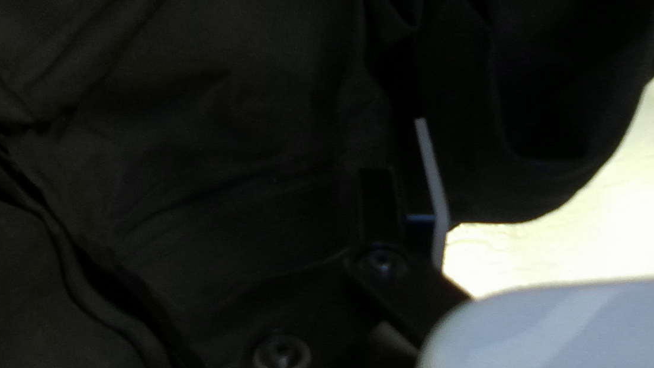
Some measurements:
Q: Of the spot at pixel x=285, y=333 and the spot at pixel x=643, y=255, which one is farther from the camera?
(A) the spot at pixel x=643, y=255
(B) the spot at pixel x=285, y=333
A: (A) the spot at pixel x=643, y=255
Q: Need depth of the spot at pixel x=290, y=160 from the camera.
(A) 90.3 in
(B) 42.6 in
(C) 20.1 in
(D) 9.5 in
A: (D) 9.5 in
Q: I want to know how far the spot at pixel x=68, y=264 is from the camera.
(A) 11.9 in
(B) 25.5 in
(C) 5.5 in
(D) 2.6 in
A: (A) 11.9 in
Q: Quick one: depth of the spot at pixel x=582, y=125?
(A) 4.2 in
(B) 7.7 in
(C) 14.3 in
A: (B) 7.7 in
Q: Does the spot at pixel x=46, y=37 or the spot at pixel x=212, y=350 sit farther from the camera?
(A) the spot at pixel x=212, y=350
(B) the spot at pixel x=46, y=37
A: (A) the spot at pixel x=212, y=350
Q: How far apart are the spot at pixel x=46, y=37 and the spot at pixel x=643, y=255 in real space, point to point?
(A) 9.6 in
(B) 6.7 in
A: (A) 9.6 in
